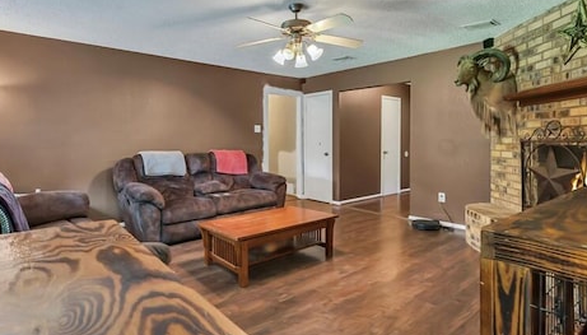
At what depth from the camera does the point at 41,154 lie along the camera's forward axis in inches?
151

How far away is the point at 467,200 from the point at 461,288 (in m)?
2.12

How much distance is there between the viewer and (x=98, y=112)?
425cm

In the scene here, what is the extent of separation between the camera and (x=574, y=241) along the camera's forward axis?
0.70 meters

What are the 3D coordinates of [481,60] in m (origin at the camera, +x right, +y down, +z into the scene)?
(1.85, -1.05, 3.87)

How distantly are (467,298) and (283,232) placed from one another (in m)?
1.41

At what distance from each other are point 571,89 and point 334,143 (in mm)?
3774

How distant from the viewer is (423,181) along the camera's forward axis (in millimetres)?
5088

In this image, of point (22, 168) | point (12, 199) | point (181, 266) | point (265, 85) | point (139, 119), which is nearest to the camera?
point (12, 199)

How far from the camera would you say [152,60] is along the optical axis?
4.67 meters

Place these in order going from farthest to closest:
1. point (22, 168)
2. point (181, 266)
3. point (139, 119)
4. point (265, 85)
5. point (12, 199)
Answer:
1. point (265, 85)
2. point (139, 119)
3. point (22, 168)
4. point (181, 266)
5. point (12, 199)

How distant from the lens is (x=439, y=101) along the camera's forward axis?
4.87 m

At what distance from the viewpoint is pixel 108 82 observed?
431 centimetres

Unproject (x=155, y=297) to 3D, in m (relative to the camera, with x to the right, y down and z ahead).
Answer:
(-0.24, 0.22, 0.60)

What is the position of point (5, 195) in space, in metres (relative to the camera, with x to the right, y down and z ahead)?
(-1.58, 0.15, 1.88)

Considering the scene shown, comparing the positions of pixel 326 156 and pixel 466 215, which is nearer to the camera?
pixel 466 215

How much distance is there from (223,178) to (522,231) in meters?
4.38

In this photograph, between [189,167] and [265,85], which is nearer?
[189,167]

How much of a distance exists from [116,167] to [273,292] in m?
2.63

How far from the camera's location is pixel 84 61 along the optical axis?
4120mm

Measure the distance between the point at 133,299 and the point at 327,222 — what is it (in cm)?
286

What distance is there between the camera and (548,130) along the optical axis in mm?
3165

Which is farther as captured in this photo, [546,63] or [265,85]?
[265,85]
